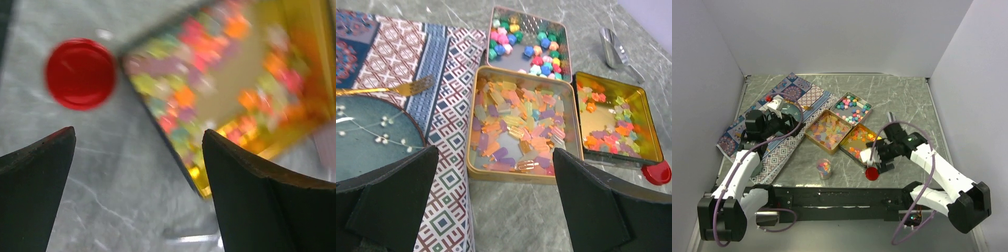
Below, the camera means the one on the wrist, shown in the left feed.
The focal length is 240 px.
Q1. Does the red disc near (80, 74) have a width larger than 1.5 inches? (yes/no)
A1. Yes

